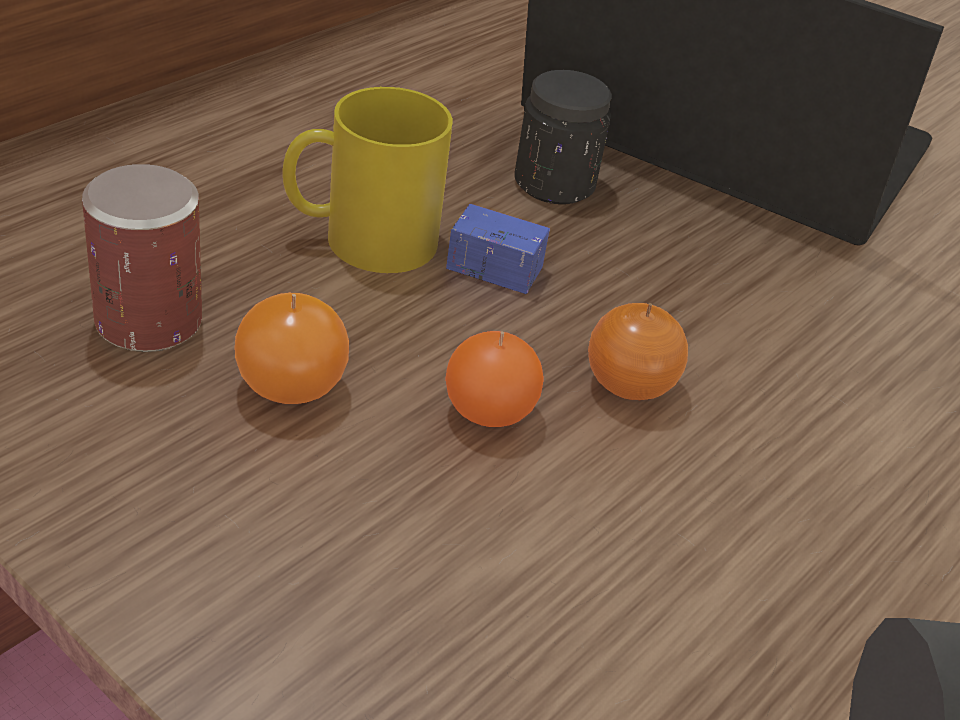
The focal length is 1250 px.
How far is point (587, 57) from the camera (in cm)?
110.0
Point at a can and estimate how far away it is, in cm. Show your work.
Pixel: (144, 256)
Opposite edges: (139, 164), (146, 351)
Size in the image = sqrt((146 - 139)^2 + (351 - 164)^2) = 187 px
True size ≈ 12.6 cm
Depth = focal length * true size / size in the image = 1250 * 12.6 / 187 = 84.2 cm
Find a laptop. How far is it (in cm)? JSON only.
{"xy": [755, 95], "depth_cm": 103.3}
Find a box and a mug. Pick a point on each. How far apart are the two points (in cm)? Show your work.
Box: at (497, 248), depth ≈ 95.1 cm
Mug: at (381, 178), depth ≈ 91.2 cm
Difference across the image ≈ 9.7 cm
Depth difference = 95.1 - 91.2 = 3.9 cm
Distance = sqrt(difference across the image^2 + depth difference^2) = sqrt(9.7^2 + 3.9^2) = 10.5 cm
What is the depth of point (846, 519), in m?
0.82
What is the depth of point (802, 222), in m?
1.09
